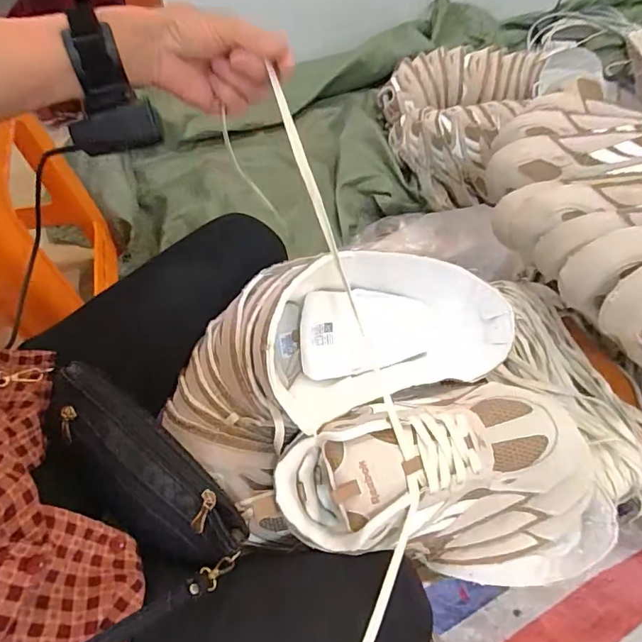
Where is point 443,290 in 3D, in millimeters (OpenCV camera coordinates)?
(114, -26, 466)

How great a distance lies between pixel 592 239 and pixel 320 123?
0.894 m

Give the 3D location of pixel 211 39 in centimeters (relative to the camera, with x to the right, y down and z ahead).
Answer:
(-8.6, -21.4, 37.9)

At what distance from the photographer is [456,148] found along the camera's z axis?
1.043 meters

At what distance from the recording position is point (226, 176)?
1033 millimetres

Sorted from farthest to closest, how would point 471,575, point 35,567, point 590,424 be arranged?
point 590,424
point 471,575
point 35,567

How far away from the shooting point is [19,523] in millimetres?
280

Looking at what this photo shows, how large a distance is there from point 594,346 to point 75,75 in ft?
1.923

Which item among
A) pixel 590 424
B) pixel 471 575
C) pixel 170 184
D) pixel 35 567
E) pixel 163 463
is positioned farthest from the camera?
pixel 170 184

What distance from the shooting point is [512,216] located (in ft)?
1.885

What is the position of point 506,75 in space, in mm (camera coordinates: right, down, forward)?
(407, -543, 1156)

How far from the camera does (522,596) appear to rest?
71.2cm

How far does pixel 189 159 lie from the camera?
43.22 inches

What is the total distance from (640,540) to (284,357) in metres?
0.662

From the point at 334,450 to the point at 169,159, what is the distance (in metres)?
0.921

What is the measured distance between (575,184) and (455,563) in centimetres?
41.8

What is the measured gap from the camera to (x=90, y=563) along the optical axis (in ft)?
1.144

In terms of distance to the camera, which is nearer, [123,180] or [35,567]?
[35,567]

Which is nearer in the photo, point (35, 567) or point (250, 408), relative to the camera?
point (35, 567)

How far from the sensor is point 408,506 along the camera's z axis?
361 millimetres

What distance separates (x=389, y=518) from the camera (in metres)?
0.359

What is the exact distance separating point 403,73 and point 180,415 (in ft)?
3.265

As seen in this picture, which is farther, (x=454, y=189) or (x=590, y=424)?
(x=454, y=189)
